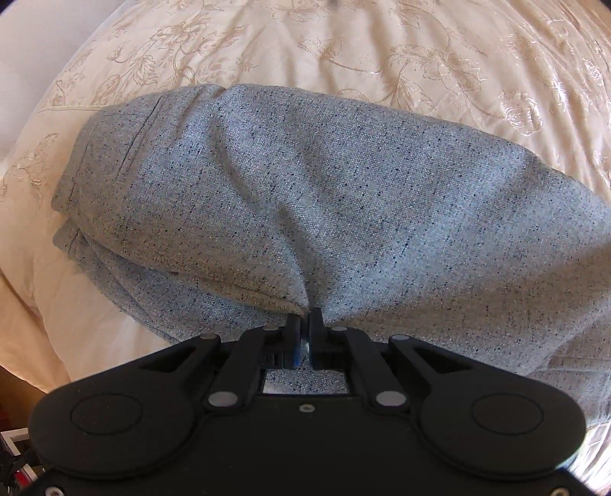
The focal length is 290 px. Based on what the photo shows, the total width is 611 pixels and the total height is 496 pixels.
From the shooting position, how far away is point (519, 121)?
206 millimetres

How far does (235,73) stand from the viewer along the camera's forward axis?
24.4 centimetres

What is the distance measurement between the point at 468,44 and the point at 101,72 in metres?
0.52

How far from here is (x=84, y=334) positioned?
0.701 ft

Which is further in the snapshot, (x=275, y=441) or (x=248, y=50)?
(x=248, y=50)

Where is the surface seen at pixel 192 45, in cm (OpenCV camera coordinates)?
(-14.5, -25.5, 26.7)

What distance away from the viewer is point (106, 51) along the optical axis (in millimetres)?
301

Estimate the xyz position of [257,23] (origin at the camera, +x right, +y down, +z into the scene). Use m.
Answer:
(-0.062, -0.278, 0.266)

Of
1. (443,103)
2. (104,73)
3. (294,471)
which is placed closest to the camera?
(294,471)

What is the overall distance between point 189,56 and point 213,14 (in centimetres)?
10.5

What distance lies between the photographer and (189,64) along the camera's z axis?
25.7 cm

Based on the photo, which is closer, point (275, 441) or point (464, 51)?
point (275, 441)

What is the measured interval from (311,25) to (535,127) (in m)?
0.27

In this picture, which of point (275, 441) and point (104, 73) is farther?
point (104, 73)

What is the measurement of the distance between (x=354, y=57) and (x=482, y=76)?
0.14m

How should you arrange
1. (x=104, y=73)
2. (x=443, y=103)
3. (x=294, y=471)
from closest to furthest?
(x=294, y=471) → (x=443, y=103) → (x=104, y=73)

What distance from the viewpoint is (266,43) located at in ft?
0.83

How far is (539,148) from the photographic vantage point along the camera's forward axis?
7.75 inches

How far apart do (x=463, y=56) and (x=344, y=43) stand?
139 millimetres

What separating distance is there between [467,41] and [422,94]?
14.3 centimetres

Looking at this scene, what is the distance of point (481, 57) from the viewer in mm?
229

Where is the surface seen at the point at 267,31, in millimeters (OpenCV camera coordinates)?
(-47, -256, 259)

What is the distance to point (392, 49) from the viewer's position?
0.24 m
